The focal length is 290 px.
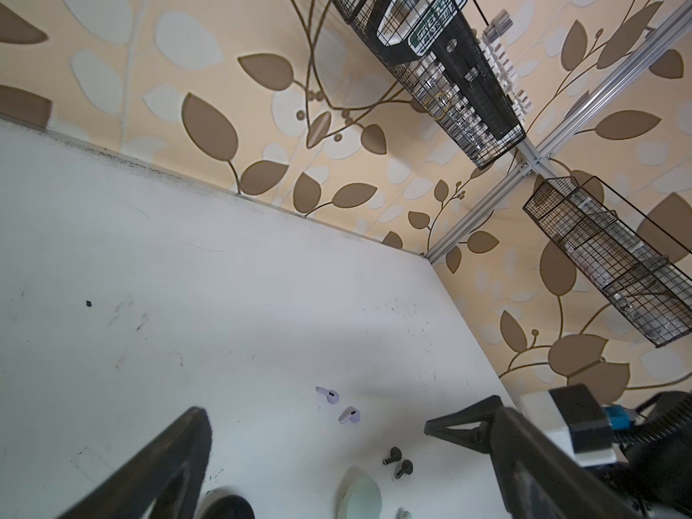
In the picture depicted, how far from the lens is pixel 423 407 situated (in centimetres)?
50.8

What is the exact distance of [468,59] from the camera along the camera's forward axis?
0.38 m

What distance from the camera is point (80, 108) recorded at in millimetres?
420

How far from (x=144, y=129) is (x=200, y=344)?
342mm

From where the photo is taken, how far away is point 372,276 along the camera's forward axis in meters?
0.69

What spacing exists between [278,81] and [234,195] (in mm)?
217

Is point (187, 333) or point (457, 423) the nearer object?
point (457, 423)

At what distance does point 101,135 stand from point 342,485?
575mm

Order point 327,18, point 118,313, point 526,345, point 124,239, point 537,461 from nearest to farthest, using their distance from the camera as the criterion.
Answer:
point 537,461 → point 118,313 → point 124,239 → point 327,18 → point 526,345

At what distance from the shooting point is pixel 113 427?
256 mm

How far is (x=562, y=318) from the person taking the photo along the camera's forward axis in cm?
72.7

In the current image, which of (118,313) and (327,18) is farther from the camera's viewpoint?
(327,18)

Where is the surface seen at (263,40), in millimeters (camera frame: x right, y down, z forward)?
(-121, -304, 430)

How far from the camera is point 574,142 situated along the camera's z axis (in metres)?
0.77

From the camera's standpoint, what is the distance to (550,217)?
74.4cm

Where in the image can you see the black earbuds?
[407, 467]

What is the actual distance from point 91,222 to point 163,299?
0.13 meters

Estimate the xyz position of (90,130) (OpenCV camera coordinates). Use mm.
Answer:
(-384, -181, 443)
